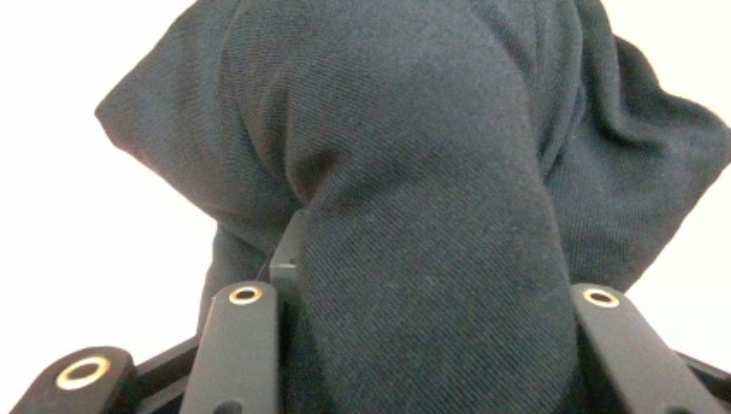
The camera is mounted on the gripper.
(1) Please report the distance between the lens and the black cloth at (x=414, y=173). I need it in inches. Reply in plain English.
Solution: The z-distance from the camera to the black cloth at (x=414, y=173) is 2.6 in.
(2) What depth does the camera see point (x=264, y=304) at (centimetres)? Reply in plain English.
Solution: The range from the camera to point (x=264, y=304) is 7.3 cm.
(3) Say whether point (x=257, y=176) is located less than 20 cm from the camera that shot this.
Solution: Yes
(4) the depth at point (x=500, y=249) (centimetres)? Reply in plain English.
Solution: Point (x=500, y=249) appears at a camera distance of 6.2 cm.
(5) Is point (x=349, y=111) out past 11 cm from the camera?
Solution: No
